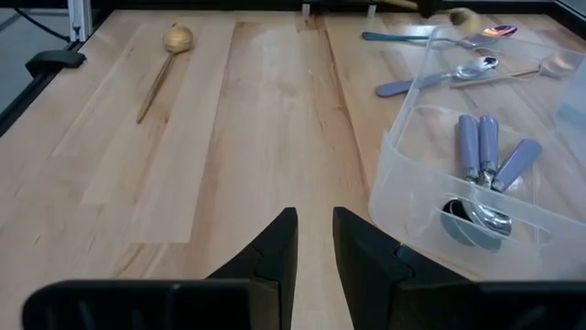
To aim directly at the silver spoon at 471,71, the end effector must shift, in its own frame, up.
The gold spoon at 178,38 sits 36.3 centimeters from the gripper's fingertips.
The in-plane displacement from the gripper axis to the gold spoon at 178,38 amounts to 15.7 centimeters left and 7.6 centimeters up.
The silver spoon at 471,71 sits 36.9 centimeters from the gripper's fingertips.
